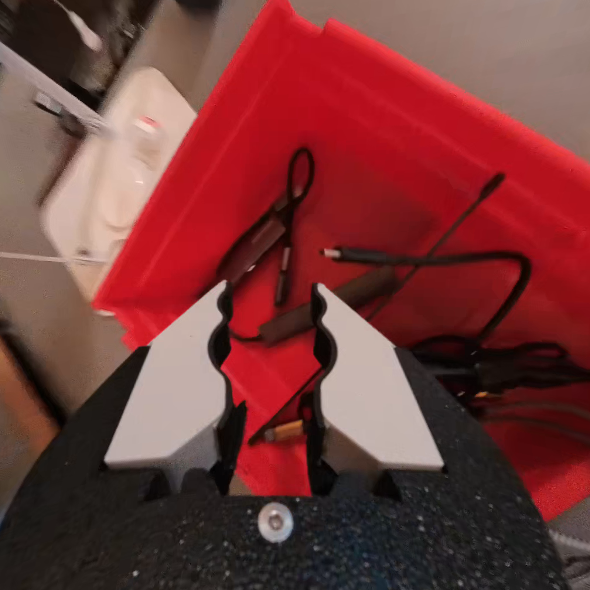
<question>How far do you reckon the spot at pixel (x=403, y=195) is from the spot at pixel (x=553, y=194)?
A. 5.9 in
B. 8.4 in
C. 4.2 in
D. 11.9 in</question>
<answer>C</answer>
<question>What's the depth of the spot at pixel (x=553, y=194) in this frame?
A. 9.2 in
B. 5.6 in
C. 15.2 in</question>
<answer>B</answer>
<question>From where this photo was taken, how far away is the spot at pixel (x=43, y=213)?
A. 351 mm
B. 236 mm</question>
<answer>A</answer>
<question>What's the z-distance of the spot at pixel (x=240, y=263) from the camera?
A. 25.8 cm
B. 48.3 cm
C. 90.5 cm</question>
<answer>A</answer>
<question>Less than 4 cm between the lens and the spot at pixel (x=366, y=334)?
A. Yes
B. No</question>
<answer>B</answer>
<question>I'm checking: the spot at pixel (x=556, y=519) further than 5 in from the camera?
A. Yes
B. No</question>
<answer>A</answer>
